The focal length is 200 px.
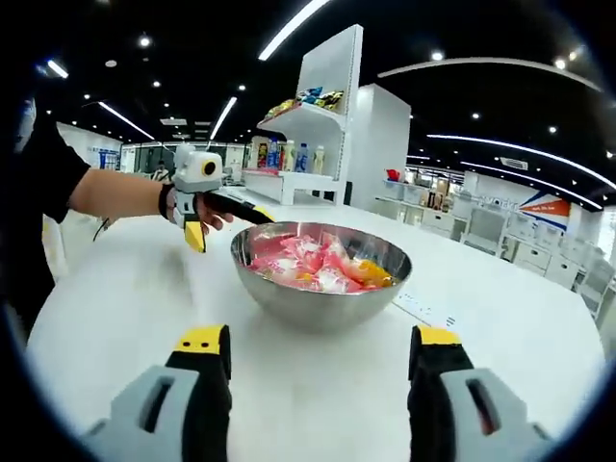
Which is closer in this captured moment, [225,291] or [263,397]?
[263,397]

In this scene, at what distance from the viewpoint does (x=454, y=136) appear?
3738 mm

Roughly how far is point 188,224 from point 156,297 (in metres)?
0.115

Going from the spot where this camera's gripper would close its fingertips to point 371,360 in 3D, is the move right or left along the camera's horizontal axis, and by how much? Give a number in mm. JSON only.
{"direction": "right", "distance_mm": 44}

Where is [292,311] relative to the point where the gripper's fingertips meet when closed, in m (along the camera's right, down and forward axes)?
(-0.031, 0.009, 0.027)

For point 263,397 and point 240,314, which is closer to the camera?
point 263,397

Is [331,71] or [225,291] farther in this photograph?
[331,71]

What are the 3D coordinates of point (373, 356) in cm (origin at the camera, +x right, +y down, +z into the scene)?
(6.0, 13.0, 17.8)

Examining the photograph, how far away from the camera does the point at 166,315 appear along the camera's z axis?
180 mm

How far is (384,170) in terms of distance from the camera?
2.929 meters

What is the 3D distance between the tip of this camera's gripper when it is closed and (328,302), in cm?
1.7

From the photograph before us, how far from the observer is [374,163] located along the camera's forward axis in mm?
2769

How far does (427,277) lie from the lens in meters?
0.371

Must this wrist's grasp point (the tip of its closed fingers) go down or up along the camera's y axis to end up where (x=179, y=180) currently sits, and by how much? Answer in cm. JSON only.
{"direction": "up", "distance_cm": 13.7}

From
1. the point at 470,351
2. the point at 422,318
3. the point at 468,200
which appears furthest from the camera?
the point at 468,200

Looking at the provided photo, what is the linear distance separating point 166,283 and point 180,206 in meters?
0.120

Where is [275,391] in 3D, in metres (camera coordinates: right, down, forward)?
(-0.034, 0.133, 0.129)

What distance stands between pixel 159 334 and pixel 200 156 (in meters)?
0.254

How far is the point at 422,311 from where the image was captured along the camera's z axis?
26.0 centimetres

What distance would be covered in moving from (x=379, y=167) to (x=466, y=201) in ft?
4.926

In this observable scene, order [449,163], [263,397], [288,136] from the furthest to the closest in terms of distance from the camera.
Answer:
[449,163]
[288,136]
[263,397]

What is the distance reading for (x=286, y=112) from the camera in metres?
0.978

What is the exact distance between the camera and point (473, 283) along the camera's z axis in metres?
0.349

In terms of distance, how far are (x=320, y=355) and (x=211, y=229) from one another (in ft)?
1.524

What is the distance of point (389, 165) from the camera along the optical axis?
296.8cm

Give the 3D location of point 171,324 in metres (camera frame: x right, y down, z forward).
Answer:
(-0.164, 0.105, 0.169)

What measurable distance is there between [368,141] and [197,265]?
2809mm
